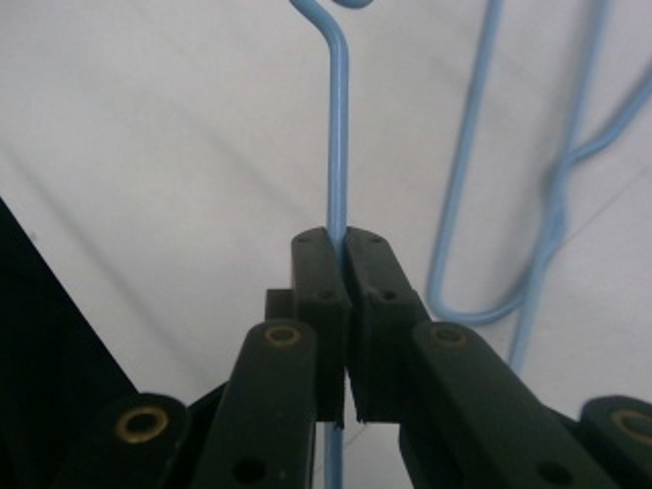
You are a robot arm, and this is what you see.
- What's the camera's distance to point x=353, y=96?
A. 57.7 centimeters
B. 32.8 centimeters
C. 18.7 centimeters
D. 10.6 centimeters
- C
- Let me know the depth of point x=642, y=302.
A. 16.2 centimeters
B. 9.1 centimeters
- A
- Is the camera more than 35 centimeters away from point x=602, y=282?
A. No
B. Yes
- A
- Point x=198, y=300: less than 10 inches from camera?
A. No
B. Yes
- B
